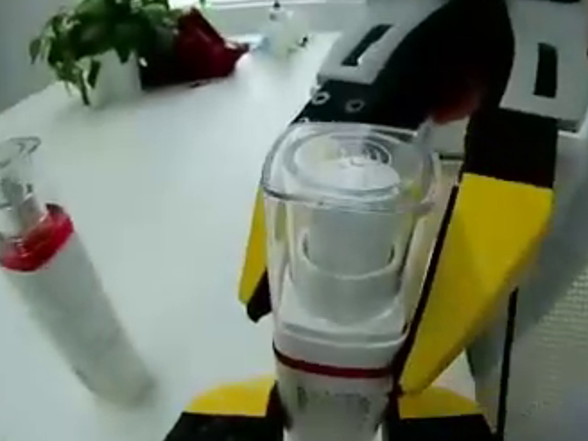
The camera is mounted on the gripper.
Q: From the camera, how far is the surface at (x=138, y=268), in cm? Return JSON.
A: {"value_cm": 32.0}
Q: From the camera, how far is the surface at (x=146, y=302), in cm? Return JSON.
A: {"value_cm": 28.4}
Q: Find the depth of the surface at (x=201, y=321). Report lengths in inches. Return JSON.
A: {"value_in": 10.5}
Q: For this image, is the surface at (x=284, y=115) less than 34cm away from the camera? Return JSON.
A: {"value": false}
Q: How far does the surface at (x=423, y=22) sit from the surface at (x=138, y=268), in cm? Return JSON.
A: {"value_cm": 29.9}
